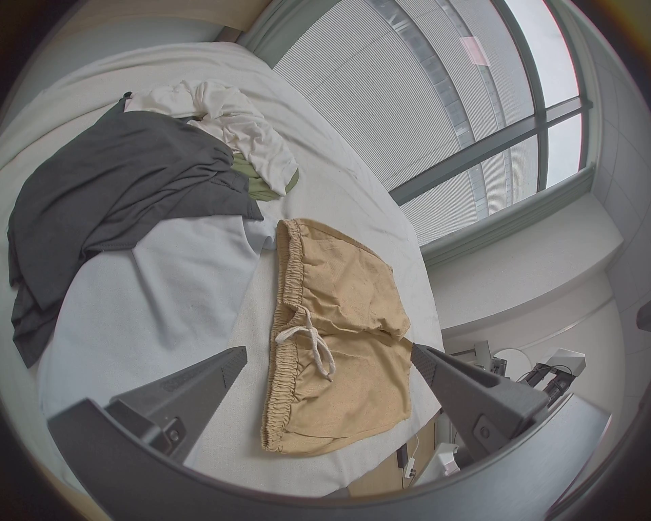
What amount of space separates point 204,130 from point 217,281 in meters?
0.242

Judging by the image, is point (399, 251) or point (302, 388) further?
point (399, 251)

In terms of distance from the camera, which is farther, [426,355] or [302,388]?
[302,388]

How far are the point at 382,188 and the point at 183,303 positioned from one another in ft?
4.214

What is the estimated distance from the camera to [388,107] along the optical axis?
0.894 m

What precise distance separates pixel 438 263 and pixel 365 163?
4.898ft

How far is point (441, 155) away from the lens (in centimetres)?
111.7

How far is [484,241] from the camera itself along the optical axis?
1.492m

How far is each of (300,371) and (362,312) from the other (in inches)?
6.61

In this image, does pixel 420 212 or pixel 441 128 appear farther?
pixel 420 212

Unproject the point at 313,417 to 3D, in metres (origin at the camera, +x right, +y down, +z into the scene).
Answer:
(-0.016, 0.210, 0.186)

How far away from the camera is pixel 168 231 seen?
5.37 inches

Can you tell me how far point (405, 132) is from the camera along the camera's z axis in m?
1.019

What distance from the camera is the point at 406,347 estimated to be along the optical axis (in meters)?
0.475

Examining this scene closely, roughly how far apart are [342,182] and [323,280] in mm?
438

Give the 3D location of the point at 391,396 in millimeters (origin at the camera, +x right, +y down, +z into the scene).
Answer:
(163, 331, 344)

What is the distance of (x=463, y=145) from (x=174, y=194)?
1.758 m

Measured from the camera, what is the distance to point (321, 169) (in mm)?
505

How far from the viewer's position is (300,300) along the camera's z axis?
0.250m

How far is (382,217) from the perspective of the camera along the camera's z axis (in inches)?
31.27

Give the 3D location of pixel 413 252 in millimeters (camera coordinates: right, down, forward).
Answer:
(596, -51, 1095)

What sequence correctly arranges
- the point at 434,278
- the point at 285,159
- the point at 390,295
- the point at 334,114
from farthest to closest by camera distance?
the point at 434,278 → the point at 334,114 → the point at 390,295 → the point at 285,159

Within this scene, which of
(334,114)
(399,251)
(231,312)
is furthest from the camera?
(334,114)
